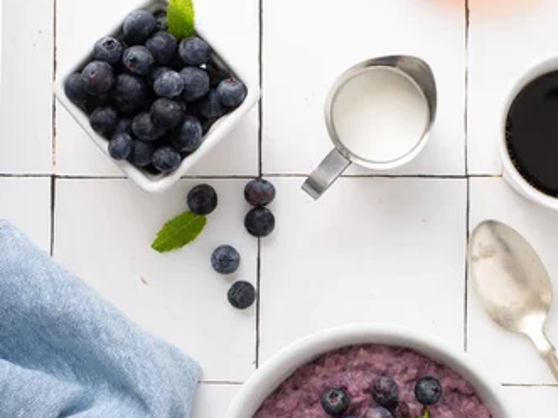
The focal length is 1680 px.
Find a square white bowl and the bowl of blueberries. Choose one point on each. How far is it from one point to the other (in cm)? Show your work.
Square white bowl: pixel (209, 135), depth ≈ 80.2 cm
Bowl of blueberries: pixel (155, 96), depth ≈ 79.7 cm
Offset across the image ≈ 3.1 cm
Depth offset = 80.2 − 79.7 = 0.5 cm
Distance = √(offset across the image² + depth offset²) = √(3.1² + 0.5²) = 3.1 cm
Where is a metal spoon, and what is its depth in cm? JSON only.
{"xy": [528, 316], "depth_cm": 84.6}
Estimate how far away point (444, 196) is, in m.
0.851
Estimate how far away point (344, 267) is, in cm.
85.3
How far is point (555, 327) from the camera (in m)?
0.854
